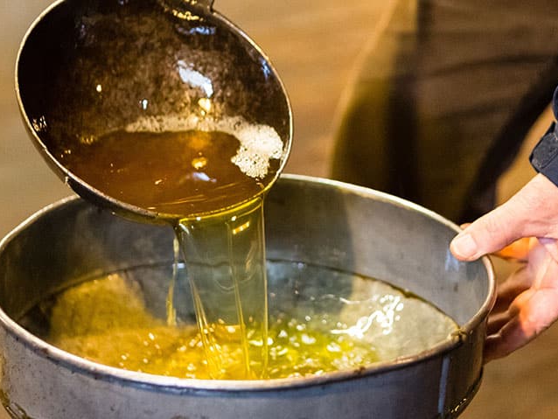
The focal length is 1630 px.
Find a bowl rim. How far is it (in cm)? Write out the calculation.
Position in the image: (231, 384)
Edges: (3, 326), (491, 305)
Size in the image = √((491 - 3)² + (326 - 305)²) = 488 px
True size ≈ 30.0 cm
Depth = focal length · true size / size in the image = 1630 · 30.0 / 488 = 100.2 cm
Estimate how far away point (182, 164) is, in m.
1.210
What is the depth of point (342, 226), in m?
1.261
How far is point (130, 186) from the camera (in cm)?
117.2
